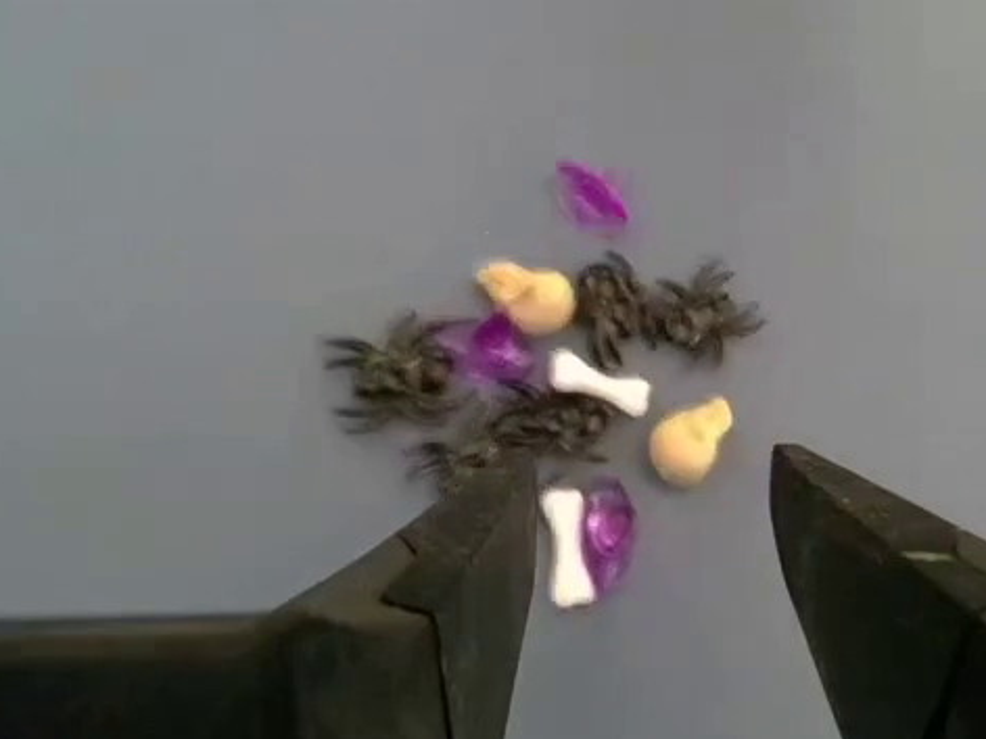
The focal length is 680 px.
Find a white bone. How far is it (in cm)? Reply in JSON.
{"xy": [573, 376], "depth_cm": 16.0}
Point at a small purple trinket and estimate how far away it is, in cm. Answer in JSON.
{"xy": [592, 199], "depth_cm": 18.1}
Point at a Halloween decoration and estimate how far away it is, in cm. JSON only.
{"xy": [688, 435], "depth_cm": 15.7}
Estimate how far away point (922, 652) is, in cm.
6.6
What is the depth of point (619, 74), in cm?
20.6
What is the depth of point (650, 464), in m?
0.164
